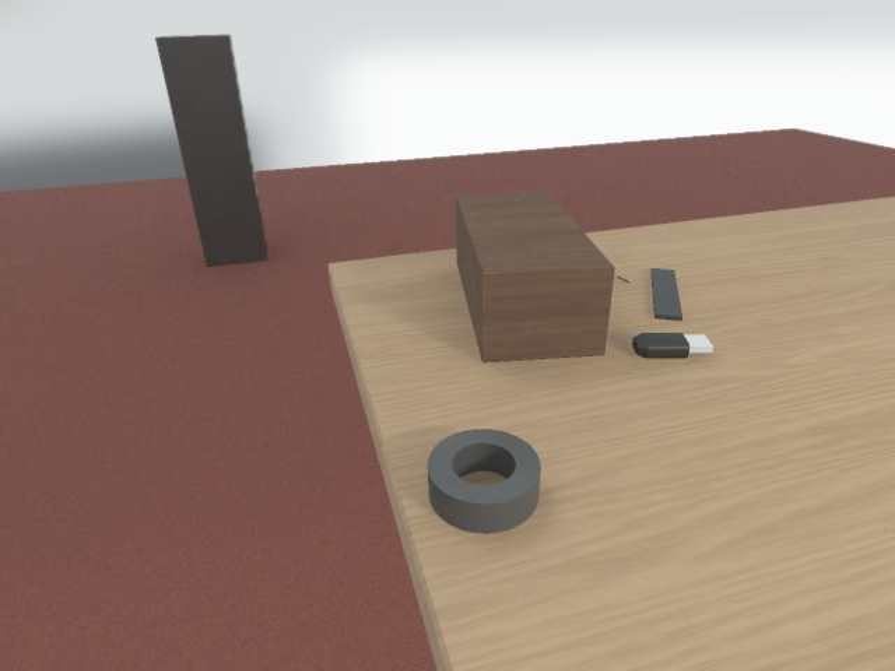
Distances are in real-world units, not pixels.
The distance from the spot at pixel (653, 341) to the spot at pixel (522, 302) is 99 mm.
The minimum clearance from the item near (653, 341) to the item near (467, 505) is 148 mm.
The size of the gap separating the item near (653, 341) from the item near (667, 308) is 41 mm.
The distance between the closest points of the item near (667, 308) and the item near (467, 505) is 215 mm.
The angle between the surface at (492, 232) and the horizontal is 0 deg.
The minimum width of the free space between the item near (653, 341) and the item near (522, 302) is 22 mm.
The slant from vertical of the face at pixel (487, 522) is 0 deg.
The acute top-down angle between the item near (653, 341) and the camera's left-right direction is 1 deg.
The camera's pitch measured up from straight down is 62 deg.
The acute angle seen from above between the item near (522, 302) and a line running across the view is 85 deg.
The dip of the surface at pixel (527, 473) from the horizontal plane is 0 deg.
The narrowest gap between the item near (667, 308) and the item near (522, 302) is 58 mm.
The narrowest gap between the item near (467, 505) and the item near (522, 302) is 101 mm.
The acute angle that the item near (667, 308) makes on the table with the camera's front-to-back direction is 16 deg.
